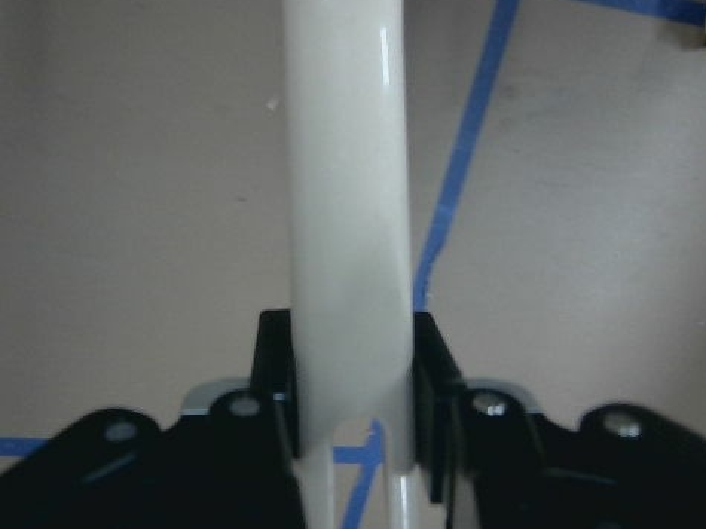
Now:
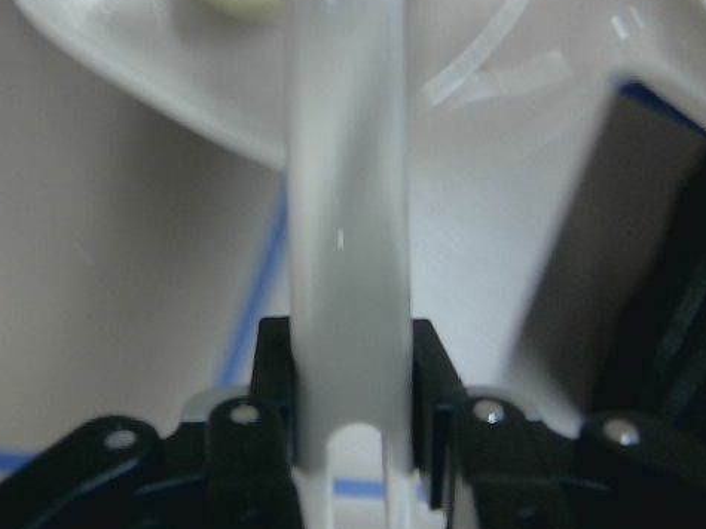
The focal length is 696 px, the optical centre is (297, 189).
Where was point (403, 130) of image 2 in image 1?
moved
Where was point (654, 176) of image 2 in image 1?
out of view
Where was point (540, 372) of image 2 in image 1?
out of view
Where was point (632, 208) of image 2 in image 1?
out of view
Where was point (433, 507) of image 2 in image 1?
moved
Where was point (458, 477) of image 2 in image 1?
on the gripper
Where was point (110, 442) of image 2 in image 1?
on the gripper
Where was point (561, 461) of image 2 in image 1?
on the gripper
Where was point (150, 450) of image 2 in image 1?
on the gripper
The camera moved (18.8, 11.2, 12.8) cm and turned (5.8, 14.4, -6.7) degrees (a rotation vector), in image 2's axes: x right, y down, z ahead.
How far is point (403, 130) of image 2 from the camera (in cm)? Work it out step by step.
Same point in image 1: it moved, so can't triangulate
Depth by eye ~ 14.1 cm
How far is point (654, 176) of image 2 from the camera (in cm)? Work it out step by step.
Same point in image 1: out of view, so can't triangulate
Depth by eye ~ 37.8 cm
